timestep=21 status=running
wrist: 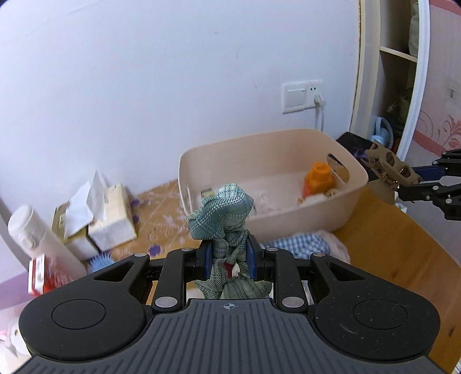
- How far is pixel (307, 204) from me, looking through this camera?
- 25.4 cm.
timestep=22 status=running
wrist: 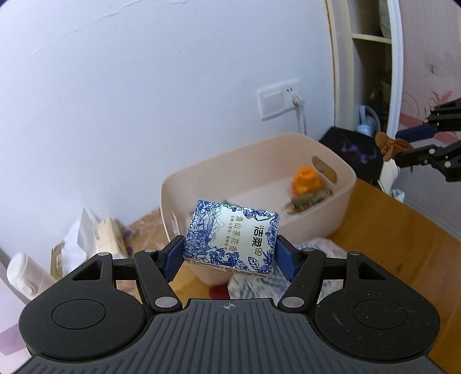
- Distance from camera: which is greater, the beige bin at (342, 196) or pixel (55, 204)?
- Pixel (55, 204).
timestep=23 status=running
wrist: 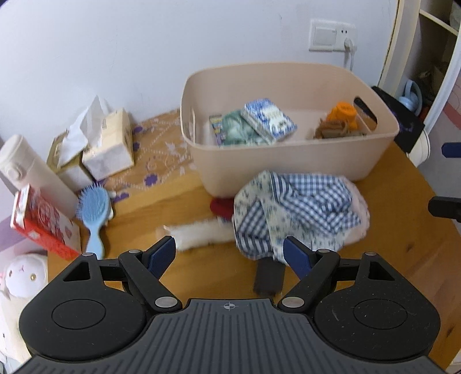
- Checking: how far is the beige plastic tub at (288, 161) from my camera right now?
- 21.3 cm.
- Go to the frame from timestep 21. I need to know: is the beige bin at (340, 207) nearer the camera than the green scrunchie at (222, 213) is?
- No.
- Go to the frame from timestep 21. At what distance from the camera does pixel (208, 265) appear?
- 10.7 cm.
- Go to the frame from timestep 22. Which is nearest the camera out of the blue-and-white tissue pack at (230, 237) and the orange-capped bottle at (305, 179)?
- The blue-and-white tissue pack.
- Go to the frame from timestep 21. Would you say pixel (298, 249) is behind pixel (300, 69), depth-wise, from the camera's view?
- No.
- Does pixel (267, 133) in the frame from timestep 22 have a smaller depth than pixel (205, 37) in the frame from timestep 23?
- No.
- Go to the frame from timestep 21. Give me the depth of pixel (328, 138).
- 39.0 cm.
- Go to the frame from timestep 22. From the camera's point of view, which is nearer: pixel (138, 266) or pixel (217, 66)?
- Pixel (138, 266).
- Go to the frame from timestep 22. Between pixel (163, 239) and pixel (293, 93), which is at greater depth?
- Pixel (293, 93).
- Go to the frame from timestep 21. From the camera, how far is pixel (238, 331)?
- 5.0 cm.
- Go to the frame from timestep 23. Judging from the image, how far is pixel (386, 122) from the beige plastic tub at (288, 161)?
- 17.6 cm.
